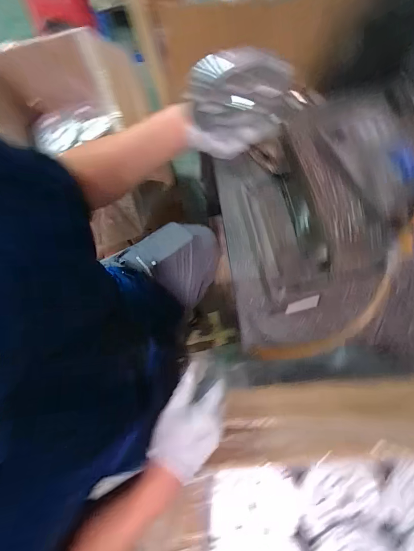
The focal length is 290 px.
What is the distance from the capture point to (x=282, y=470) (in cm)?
46.1

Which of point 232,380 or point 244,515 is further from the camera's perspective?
point 232,380

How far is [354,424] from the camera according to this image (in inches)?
18.07

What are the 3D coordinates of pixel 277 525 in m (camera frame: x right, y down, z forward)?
(0.109, 0.390, 0.447)

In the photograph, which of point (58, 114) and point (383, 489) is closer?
point (383, 489)

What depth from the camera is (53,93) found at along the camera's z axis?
2.712 feet

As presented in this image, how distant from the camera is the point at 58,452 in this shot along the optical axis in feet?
1.258

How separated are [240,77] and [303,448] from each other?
0.514 m

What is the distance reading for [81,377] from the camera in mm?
451

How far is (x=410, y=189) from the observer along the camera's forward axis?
0.351 meters

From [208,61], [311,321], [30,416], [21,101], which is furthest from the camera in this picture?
[21,101]

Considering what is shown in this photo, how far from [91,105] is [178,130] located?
0.592 m

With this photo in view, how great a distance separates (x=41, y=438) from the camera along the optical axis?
388 mm

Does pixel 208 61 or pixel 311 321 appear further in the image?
pixel 311 321

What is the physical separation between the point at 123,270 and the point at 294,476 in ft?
1.582

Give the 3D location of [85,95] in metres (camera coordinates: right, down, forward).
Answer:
(-0.350, -0.517, 0.826)

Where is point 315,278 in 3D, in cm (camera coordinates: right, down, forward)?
(24.2, 0.6, 63.9)

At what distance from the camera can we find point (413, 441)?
0.430 meters

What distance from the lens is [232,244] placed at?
0.742 m

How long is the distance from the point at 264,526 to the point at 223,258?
774 millimetres

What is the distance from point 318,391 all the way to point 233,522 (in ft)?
0.816

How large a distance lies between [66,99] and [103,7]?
974 millimetres

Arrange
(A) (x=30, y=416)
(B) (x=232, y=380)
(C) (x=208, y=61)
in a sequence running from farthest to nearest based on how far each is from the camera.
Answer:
(B) (x=232, y=380), (A) (x=30, y=416), (C) (x=208, y=61)
